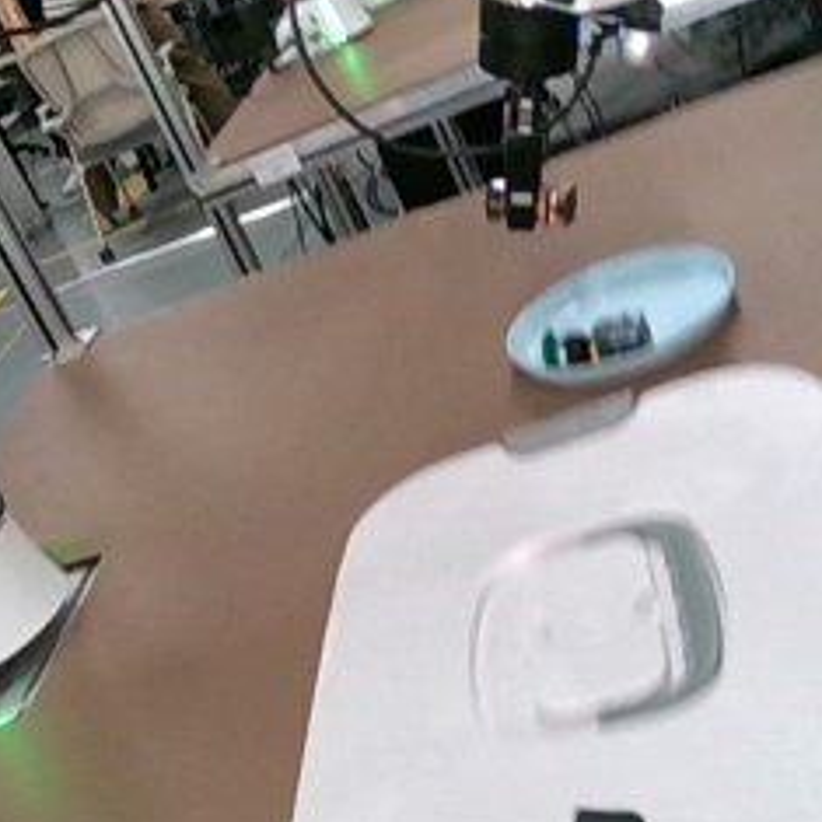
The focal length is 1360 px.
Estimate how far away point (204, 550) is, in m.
1.04
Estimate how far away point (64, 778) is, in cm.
84.7
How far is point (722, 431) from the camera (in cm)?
57.8
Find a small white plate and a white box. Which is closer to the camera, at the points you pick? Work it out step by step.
Small white plate: at (666, 285), depth ≈ 105.8 cm
White box: at (680, 617), depth ≈ 48.1 cm
Depths: 48.1 < 105.8
Closer: white box
